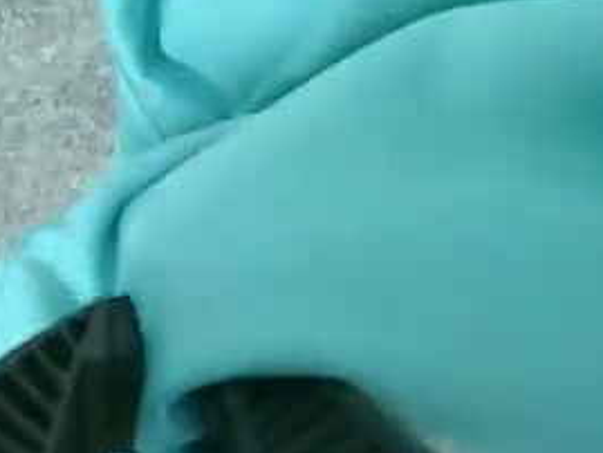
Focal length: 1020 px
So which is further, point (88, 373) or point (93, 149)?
Point (93, 149)
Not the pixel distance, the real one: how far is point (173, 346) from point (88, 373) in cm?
1.3cm
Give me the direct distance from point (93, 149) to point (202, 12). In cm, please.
4.1cm
